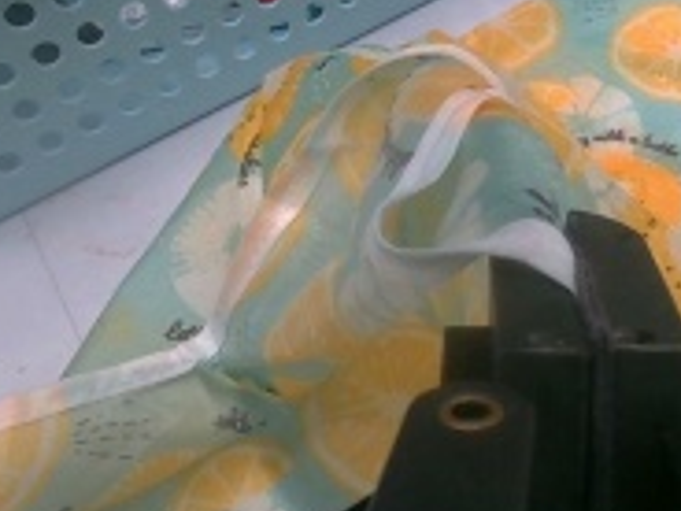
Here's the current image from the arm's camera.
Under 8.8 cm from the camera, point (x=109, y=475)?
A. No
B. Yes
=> A
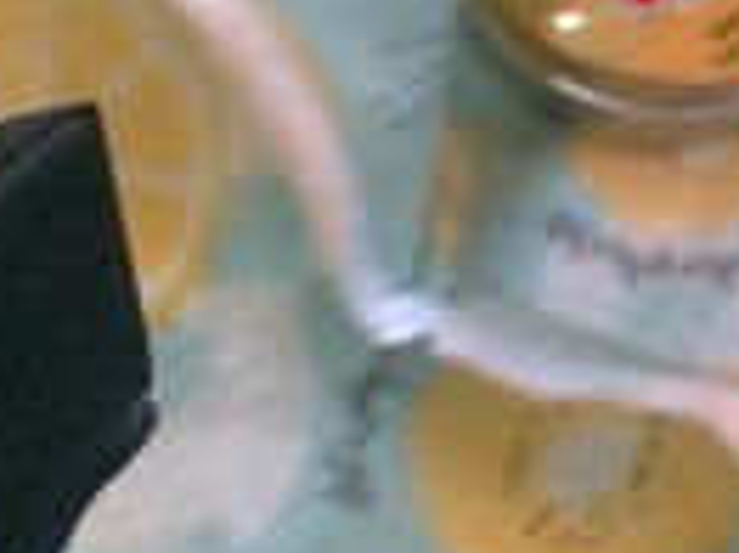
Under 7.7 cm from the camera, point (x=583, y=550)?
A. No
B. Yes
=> A
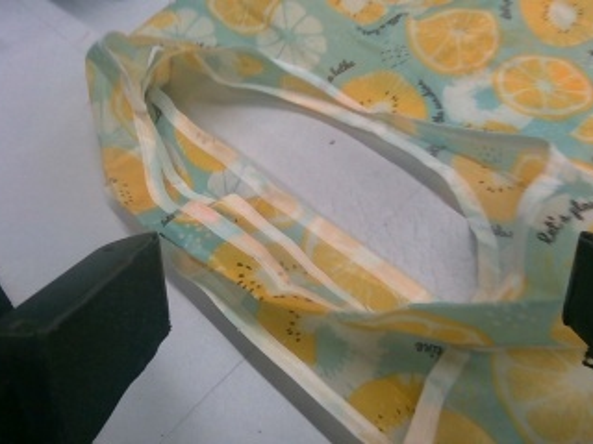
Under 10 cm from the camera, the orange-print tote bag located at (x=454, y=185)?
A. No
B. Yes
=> A
